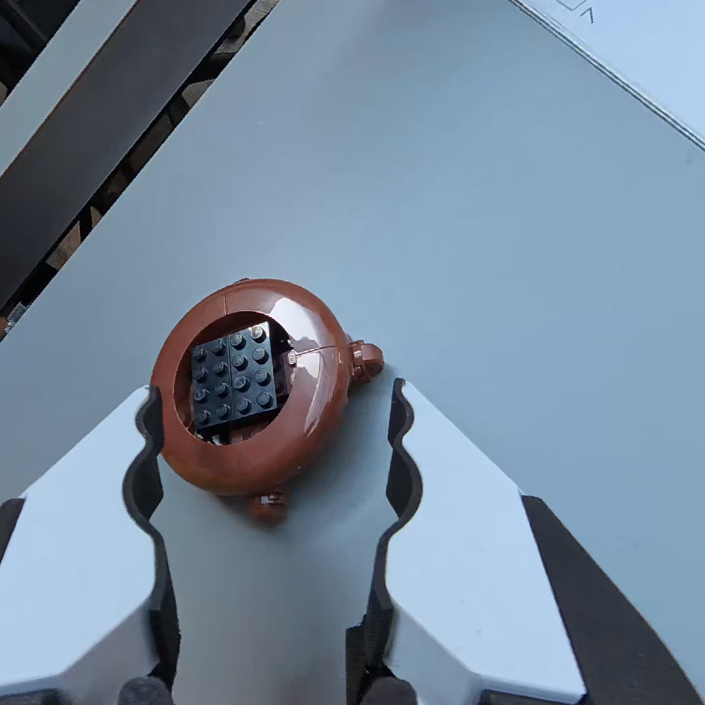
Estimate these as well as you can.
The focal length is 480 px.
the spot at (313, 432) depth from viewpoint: 6 in
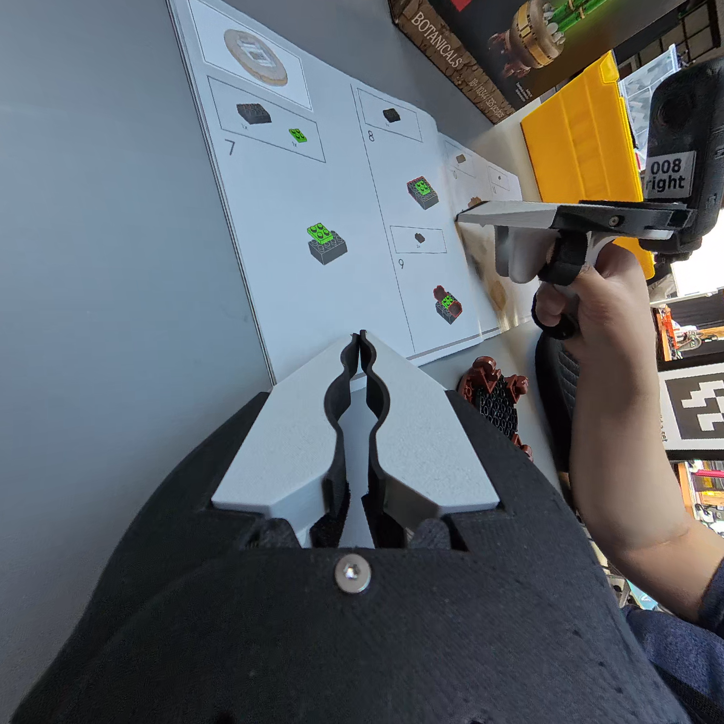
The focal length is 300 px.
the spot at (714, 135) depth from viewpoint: 8 in
